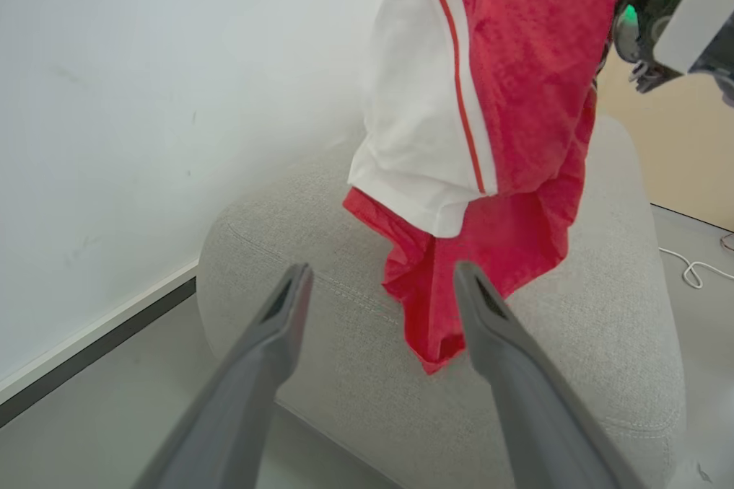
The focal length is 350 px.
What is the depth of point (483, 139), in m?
0.21
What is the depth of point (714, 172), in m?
1.20
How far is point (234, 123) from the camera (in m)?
0.66
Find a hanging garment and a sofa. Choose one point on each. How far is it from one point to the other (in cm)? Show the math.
Hanging garment: at (491, 115), depth ≈ 20.4 cm
Sofa: at (599, 345), depth ≈ 32.1 cm
Difference across the image ≈ 21.9 cm
Depth difference = 32.1 - 20.4 = 11.7 cm
Total distance = √(difference across the image² + depth difference²) = √(21.9² + 11.7²) = 24.8 cm
